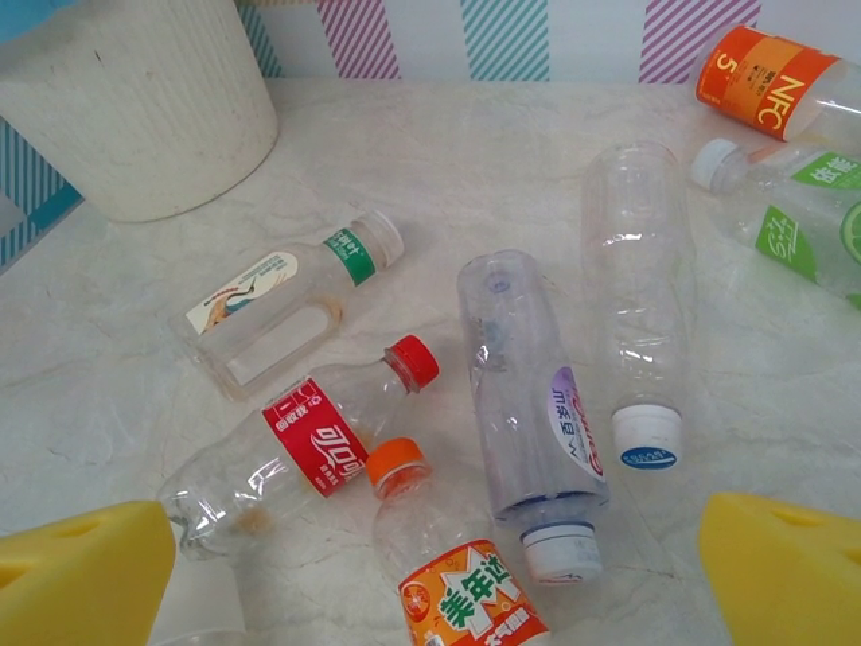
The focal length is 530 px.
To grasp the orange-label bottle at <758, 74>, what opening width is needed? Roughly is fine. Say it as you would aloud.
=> Seven centimetres.
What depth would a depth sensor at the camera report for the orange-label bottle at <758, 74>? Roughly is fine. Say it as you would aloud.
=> Thirty-eight centimetres.
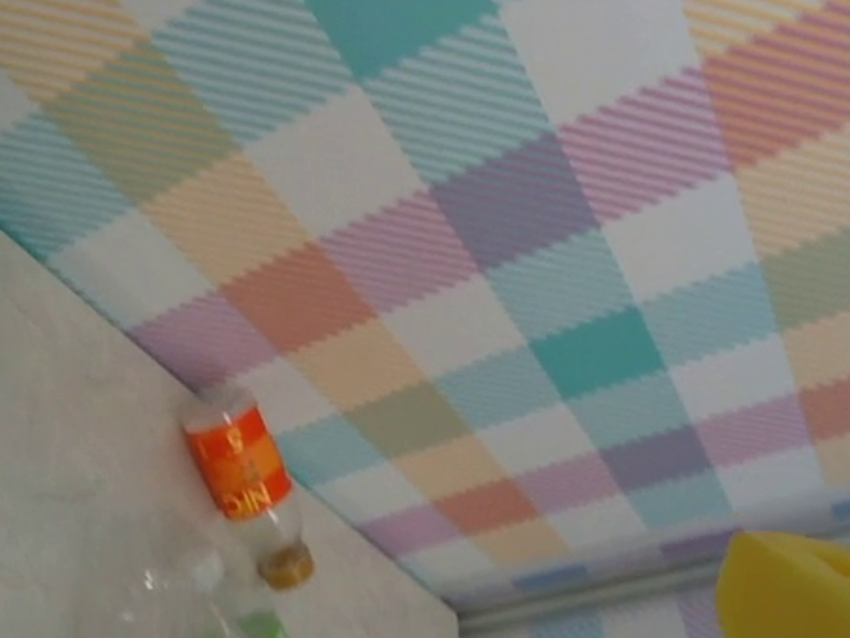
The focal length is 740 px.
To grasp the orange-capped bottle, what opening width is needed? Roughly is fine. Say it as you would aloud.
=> Six centimetres.
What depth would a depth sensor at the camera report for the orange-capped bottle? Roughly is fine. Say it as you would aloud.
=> Fifty-four centimetres.
